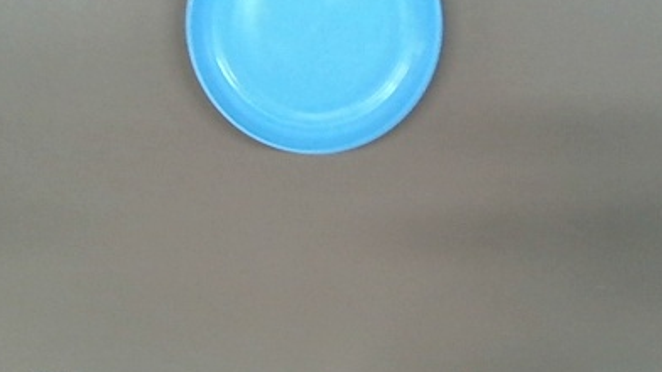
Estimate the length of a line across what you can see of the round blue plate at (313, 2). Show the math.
Physical size ≈ 20.1 cm
Edge pixels: (186, 25), (441, 25)
Size in pixels = 441 - 186 = 255 px
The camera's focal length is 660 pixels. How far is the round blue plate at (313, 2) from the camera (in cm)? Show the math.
Depth = focal length · physical size / size in pixels = 660 · 20.1 / 255 = 52.0 cm
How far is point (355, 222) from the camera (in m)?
0.57
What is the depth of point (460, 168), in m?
0.56
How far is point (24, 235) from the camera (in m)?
0.59
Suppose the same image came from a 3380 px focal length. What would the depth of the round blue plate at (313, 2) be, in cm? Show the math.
Depth = focal length · physical size / size in pixels = 3380 · 20.1 / 255 = 266.4 cm
